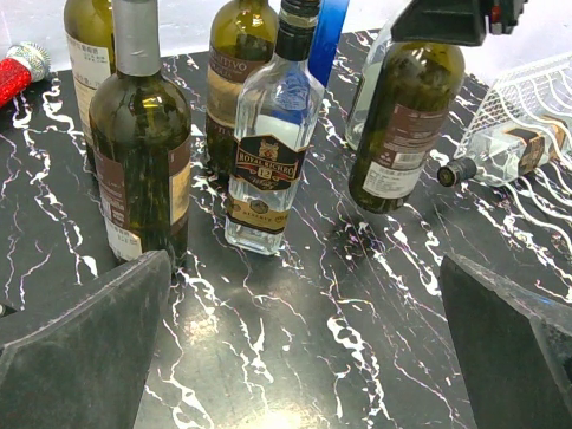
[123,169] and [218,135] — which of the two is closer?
[123,169]

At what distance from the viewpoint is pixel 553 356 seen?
80mm

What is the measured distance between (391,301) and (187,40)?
52.7cm

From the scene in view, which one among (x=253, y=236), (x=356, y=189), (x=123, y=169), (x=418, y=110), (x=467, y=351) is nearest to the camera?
(x=467, y=351)

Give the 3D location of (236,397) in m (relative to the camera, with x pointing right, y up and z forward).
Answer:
(-0.042, -0.160, 0.408)

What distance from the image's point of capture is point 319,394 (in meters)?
0.42

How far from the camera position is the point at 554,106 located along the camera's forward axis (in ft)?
2.37

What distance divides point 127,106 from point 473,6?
0.25m

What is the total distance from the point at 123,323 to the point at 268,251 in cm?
39.0

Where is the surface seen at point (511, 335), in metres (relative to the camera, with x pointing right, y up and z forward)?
(0.048, -0.026, 0.097)

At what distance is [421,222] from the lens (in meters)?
0.59

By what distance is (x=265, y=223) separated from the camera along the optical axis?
0.47m

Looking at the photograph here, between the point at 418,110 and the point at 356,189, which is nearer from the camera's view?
the point at 418,110

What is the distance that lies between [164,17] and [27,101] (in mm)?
233

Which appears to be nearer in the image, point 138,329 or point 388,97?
point 138,329

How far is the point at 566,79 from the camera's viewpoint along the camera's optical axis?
711 millimetres

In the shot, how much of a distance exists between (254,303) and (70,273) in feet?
0.59

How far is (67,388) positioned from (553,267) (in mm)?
619

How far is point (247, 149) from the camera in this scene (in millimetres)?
407

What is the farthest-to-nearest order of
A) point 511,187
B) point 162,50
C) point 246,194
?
point 162,50 → point 511,187 → point 246,194

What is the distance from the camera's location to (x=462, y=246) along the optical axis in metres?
0.57

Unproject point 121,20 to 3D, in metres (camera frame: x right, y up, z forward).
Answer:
(-0.103, 0.121, 0.290)

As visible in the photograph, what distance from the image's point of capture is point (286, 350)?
0.44m
